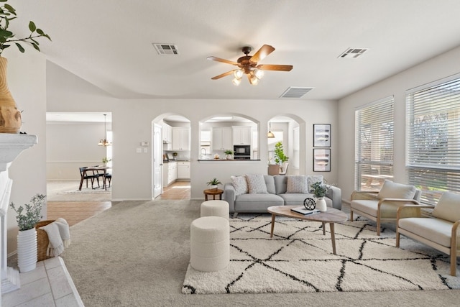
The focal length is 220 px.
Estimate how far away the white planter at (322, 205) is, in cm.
326.2
